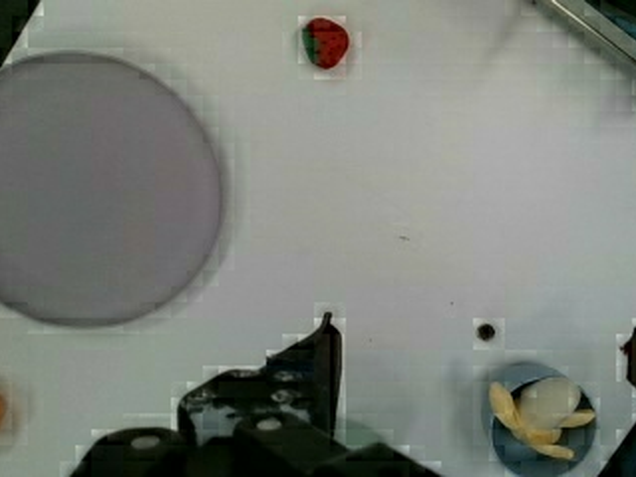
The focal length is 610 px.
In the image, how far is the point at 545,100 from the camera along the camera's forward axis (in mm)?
547

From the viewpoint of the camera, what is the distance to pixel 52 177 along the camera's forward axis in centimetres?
52.0

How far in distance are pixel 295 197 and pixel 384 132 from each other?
0.102 metres

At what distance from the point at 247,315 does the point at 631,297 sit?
1.124ft

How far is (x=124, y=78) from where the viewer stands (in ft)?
1.681

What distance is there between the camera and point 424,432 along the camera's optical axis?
1.761 ft

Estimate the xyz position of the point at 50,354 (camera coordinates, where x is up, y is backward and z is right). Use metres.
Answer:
(-0.102, -0.561, -0.234)

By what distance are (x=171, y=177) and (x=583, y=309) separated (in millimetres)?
375

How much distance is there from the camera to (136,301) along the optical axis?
0.531 meters

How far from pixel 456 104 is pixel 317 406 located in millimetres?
487

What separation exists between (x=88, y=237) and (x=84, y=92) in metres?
0.118

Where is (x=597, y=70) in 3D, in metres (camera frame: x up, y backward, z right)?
(0.153, -0.541, 0.254)

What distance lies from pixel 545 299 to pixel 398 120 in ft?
0.690

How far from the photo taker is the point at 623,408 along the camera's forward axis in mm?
521

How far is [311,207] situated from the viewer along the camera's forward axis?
0.557 m

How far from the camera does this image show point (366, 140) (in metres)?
0.561

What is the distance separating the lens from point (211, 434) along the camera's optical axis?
105 mm

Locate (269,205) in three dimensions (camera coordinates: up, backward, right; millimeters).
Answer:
(30, -556, -44)
